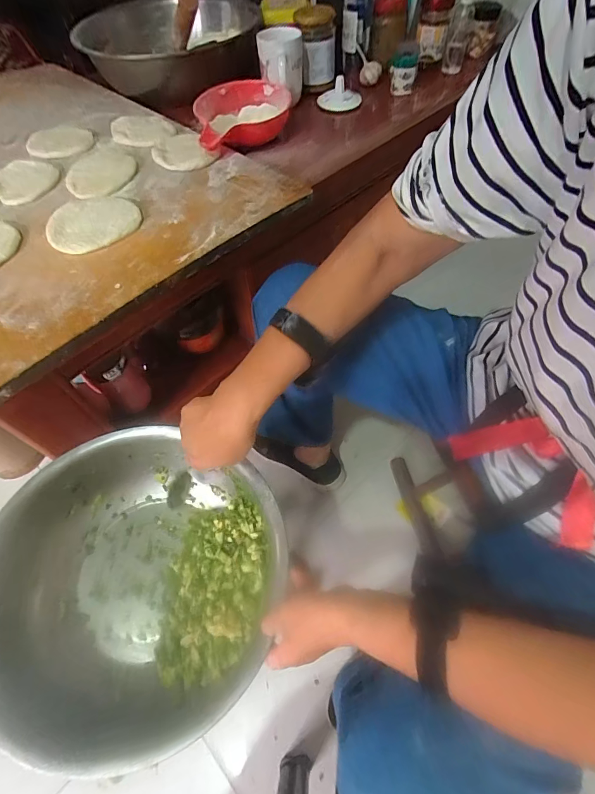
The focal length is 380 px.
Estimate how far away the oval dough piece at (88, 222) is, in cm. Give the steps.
Endpoints: (45, 237), (140, 210)
Real size ≈ 13.4 cm
Size in pixels = √((140 − 45)² + (237 − 210)²) = 99 px
Distance from the camera = focal length × real size / size in pixels = 380 × 13.4 / 99 = 51.4 cm
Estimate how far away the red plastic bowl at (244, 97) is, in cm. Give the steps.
Endpoints: (192, 111), (289, 111)
Real size ≈ 16.8 cm
Size in pixels = 289 − 192 = 97 px
Distance from the camera = focal length × real size / size in pixels = 380 × 16.8 / 97 = 65.8 cm
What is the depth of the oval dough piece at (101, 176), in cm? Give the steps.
Endpoints: (70, 193), (133, 155)
Real size ≈ 11.3 cm
Size in pixels = √((133 − 70)² + (193 − 155)²) = 74 px
Distance from the camera = focal length × real size / size in pixels = 380 × 11.3 / 74 = 58.0 cm
